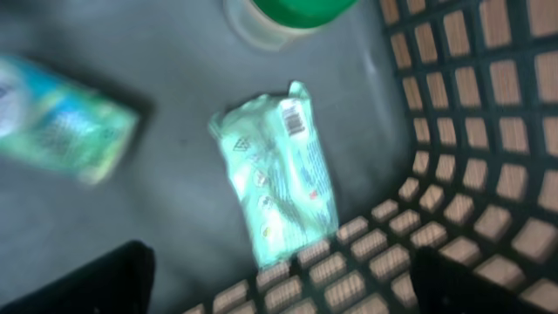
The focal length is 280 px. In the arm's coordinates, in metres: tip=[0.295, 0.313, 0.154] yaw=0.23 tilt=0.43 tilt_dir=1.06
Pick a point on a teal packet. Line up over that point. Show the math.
Teal packet: at (264, 133)
Where the gripper would land: (230, 180)
Error right in the picture ≈ 0.024 m
Error up in the picture ≈ 0.036 m
Picture right, in the arm's axes = (cos(yaw), sin(yaw)) = (cos(0.23), sin(0.23)) = (0.974, 0.228)
Picture up, in the arm's axes = (-sin(yaw), cos(yaw)) = (-0.228, 0.974)
Move = error right × picture right + error up × picture up = 0.024 × (0.974, 0.228) + 0.036 × (-0.228, 0.974) = (0.015, 0.041) m
Target = tip + move = (0.295, 0.313) + (0.015, 0.041) = (0.310, 0.354) m
Distance to move = √(0.015² + 0.041²) = 0.044 m
Lined up before the move (within 0.02 m)? 0.044 ≥ 0.02, so no
